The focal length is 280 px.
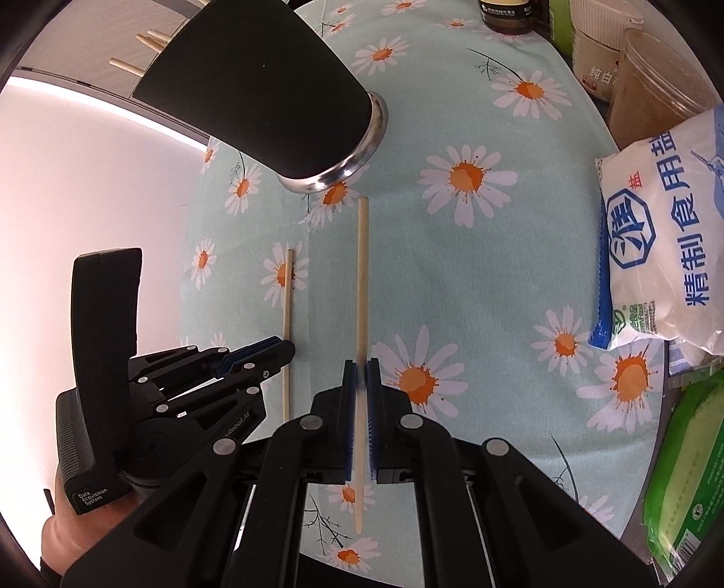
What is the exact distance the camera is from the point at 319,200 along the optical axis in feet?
0.70

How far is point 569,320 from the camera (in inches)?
4.72

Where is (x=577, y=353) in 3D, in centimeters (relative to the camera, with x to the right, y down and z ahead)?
(11.9, 2.9, 11.5)

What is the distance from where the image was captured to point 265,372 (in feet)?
0.55

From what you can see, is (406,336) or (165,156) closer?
(406,336)

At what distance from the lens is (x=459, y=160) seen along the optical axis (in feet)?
0.52

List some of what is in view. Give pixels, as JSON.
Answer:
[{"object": "white-and-blue salt bag", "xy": [665, 235]}]

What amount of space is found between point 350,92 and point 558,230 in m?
0.17

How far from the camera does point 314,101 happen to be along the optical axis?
14.2cm

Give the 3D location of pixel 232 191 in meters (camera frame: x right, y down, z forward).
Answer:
(-0.148, -0.127, 0.283)

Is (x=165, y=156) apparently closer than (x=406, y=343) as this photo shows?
No

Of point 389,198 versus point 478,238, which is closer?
point 478,238

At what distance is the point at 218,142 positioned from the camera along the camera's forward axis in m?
0.33

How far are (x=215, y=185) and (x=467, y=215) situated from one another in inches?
12.45

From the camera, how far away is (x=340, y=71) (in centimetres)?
14.3

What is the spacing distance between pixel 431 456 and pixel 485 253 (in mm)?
121

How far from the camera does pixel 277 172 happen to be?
21.1 centimetres

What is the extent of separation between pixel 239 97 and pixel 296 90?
3.5 cm
